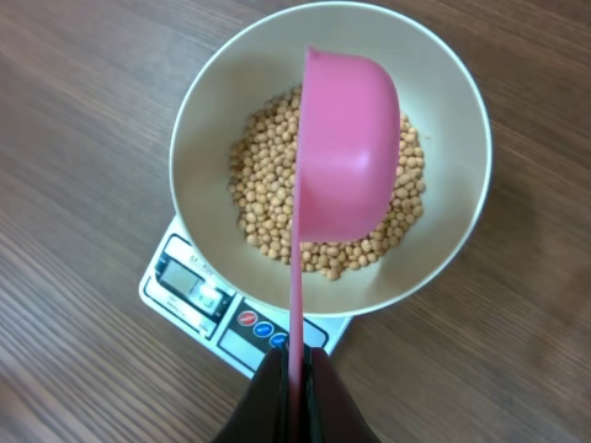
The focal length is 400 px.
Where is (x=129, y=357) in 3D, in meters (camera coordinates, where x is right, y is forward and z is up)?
(-0.135, 0.324, -0.111)

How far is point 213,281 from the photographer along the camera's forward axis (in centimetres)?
29.7

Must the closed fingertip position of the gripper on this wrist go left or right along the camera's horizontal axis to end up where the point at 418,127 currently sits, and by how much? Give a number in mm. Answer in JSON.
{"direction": "right", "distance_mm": 77}

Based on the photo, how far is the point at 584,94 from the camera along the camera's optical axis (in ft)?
0.918

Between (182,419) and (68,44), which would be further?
(68,44)

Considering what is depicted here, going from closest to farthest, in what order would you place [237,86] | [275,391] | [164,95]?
1. [275,391]
2. [237,86]
3. [164,95]

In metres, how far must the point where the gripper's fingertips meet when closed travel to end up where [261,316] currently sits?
0.197

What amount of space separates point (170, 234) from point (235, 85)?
126 mm

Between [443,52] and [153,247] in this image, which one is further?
[153,247]

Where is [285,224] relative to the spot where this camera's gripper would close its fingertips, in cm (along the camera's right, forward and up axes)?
(-0.7, 16.0, 3.3)

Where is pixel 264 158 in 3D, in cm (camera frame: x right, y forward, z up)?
(-2.0, 25.8, 4.1)

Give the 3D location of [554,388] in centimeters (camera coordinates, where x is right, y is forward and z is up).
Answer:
(17.4, 26.4, -11.2)

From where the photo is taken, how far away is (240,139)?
10.75 inches

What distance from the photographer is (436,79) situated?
0.709 feet

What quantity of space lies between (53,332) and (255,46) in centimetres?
29.1

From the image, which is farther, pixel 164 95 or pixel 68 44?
pixel 68 44

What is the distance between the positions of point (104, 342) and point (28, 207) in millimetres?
143

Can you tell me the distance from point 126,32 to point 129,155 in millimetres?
116

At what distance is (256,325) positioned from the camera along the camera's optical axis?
288 millimetres

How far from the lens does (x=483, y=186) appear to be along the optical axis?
18.9 centimetres

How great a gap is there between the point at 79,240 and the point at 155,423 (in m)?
0.166

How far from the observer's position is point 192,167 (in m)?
0.238

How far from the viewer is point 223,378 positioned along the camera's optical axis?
30.7 centimetres

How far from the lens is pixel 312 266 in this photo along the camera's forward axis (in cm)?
25.4

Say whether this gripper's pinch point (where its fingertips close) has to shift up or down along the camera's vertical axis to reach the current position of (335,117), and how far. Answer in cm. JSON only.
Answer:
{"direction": "up", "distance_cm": 6.5}

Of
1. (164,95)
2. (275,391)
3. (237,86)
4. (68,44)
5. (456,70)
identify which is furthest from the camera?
(68,44)

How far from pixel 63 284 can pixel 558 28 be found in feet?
1.452
